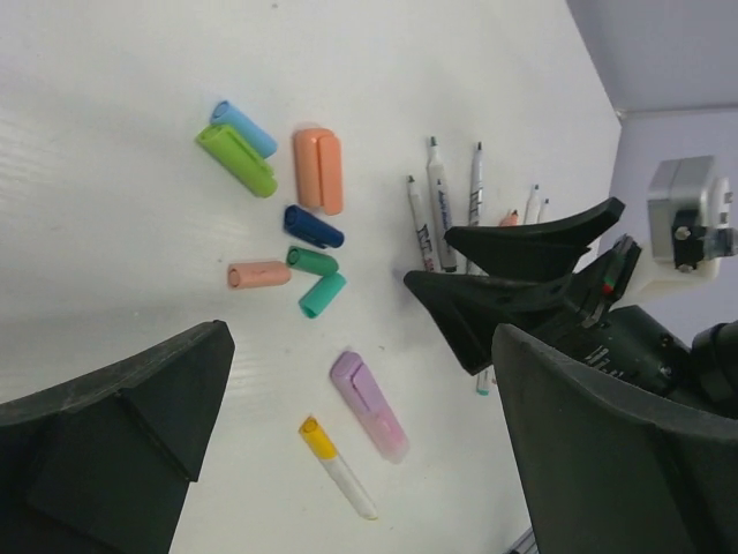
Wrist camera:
Along the viewing direction, how far away is the spot at (242, 533)? Report lengths in cm. Answer in JSON.
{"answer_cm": 25.2}
If I'm looking through this camera, how far away is the spot at (445, 47)? Report lengths in cm. Answer in JSON.
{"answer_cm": 33.1}
Where in the image do you see the capped lilac highlighter, and how far from the camera (in cm)? Answer in JSON.
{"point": [369, 404], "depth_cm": 30.0}
Point to a yellow-capped pen, then give the depth in cm. Answer in JSON.
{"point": [337, 465], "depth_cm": 30.1}
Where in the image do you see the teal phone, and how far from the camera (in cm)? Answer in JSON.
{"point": null, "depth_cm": null}
